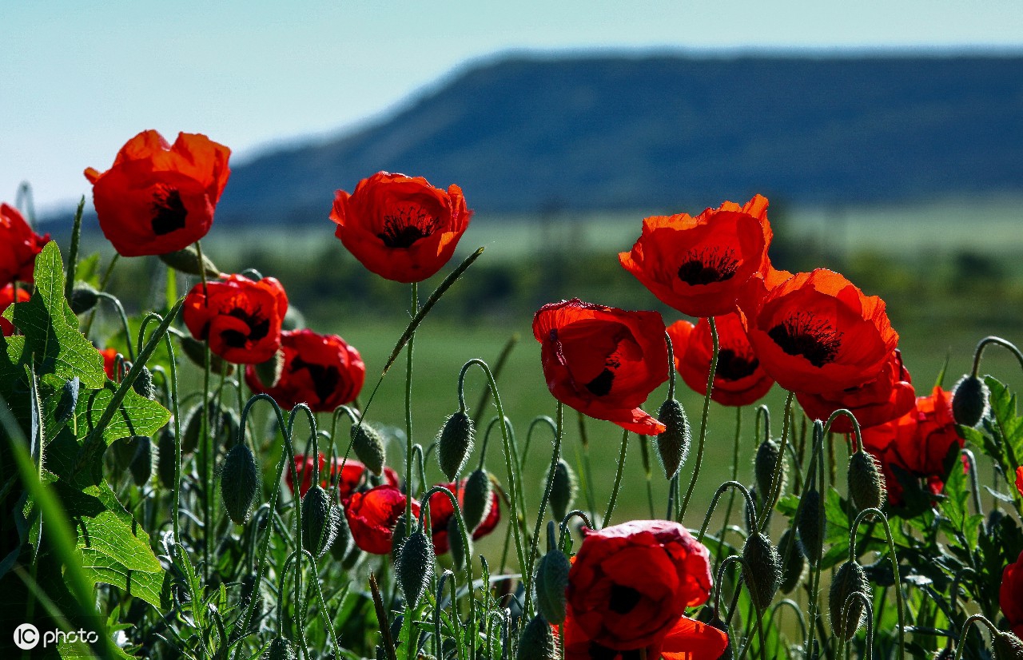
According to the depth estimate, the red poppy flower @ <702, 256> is 67.8 centimetres from the camera.
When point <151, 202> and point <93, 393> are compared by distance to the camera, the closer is point <93, 393>.
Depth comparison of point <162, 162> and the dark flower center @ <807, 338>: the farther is point <162, 162>.
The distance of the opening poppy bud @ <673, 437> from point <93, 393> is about 24.2 centimetres.
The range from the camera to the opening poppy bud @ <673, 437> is 67.2 centimetres.
